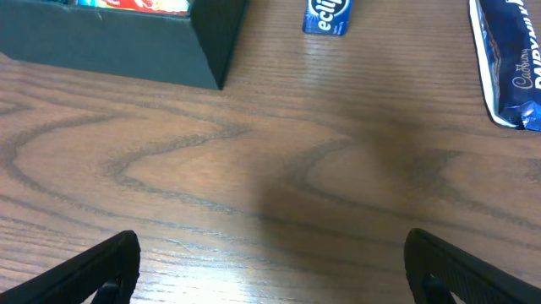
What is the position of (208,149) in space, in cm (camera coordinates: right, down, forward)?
(-4.6, -0.1, 21.2)

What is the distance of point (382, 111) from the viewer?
21.4 centimetres

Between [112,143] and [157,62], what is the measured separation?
74 millimetres

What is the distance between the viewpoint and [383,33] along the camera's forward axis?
0.786 feet

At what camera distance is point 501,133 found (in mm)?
203

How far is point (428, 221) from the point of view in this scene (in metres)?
0.18

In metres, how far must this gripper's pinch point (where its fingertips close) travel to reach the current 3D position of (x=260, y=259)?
0.10

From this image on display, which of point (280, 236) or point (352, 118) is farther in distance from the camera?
point (352, 118)

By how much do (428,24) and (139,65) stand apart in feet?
0.81

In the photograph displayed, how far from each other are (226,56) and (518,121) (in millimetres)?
222

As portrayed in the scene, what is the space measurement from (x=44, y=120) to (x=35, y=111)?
0.047 feet

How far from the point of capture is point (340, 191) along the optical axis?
0.20 meters

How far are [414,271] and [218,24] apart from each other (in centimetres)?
19.5

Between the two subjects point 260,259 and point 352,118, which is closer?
point 260,259

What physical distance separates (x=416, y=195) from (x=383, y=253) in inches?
1.87

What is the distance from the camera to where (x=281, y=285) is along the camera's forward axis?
17.7 cm

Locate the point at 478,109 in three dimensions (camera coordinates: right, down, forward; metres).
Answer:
(0.163, -0.032, 0.210)

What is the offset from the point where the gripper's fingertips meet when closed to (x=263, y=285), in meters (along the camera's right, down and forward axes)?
(-0.003, 0.053, 0.083)

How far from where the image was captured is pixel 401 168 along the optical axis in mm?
198

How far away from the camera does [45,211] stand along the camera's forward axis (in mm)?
204

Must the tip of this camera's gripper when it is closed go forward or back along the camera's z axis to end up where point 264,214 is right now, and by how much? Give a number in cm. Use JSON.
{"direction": "forward", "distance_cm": 9.8}

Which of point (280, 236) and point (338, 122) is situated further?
point (338, 122)

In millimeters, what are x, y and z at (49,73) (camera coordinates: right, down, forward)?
(-198, -70, 246)

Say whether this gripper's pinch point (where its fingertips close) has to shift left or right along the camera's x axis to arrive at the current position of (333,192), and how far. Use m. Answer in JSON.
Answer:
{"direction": "right", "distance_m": 0.047}

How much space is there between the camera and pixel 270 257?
0.18 meters
